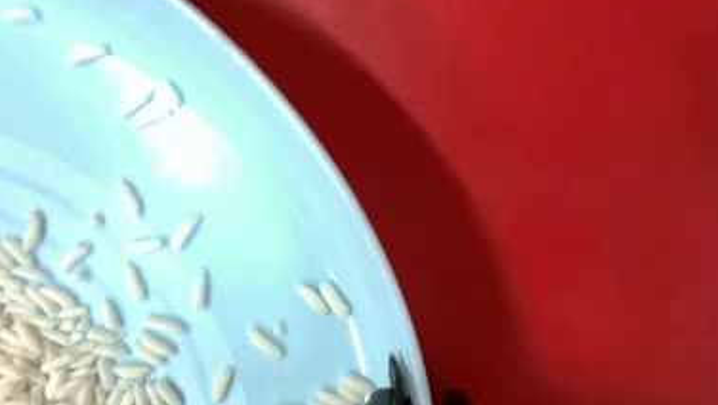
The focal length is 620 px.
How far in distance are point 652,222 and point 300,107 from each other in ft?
0.199

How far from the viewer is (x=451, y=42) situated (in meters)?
0.098

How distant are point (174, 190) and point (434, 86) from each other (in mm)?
49

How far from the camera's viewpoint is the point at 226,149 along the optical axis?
0.360 feet

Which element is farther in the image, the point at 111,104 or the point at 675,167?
the point at 111,104

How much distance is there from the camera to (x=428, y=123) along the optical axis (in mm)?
101

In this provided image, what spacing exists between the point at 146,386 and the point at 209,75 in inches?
2.24

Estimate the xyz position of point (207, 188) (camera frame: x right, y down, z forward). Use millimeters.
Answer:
(-26, -3, 112)

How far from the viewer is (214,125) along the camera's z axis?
110 millimetres

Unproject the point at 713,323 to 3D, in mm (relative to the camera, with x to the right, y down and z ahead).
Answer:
(57, 20, 94)

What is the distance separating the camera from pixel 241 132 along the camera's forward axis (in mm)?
108

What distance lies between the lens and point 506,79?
9.7 cm

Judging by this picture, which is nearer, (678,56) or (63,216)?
(678,56)

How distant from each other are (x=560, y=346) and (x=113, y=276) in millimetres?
80

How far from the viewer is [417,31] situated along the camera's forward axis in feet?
0.325

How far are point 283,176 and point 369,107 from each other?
1.9 centimetres

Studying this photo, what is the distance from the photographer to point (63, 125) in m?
0.118

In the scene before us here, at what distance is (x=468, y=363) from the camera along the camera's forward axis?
0.343ft

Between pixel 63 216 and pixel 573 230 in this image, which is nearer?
pixel 573 230

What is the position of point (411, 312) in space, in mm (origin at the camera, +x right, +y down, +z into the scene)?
(9, 19, 106)
